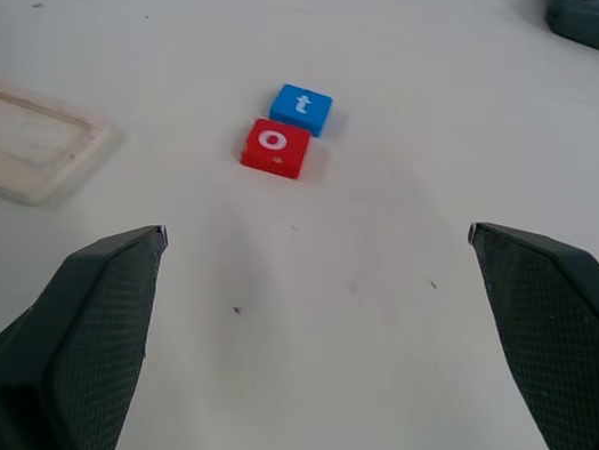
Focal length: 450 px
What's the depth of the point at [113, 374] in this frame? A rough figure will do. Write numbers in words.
Seven centimetres

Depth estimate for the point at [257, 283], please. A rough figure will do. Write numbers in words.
Nineteen centimetres

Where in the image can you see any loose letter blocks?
[286, 130]

